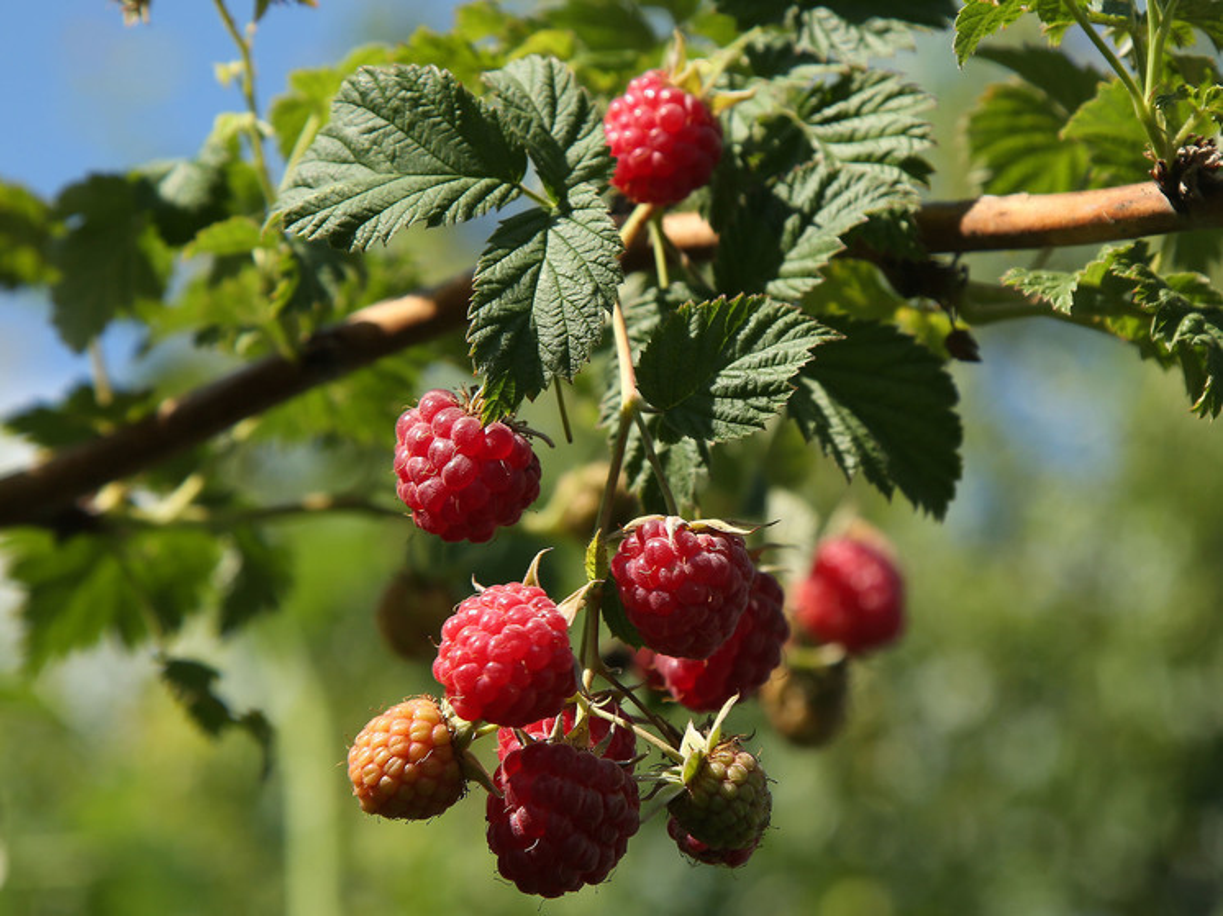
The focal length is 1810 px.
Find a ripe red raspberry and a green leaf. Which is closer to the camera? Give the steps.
Ripe red raspberry: pixel (559, 818), depth ≈ 21.5 cm
Green leaf: pixel (400, 161), depth ≈ 24.4 cm
Compare the depths: 21.5 < 24.4
Closer to the camera: ripe red raspberry
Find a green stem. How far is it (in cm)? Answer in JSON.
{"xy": [654, 462], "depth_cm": 22.7}
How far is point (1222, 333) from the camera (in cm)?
25.3
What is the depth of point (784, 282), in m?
0.266
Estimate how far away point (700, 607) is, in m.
0.221
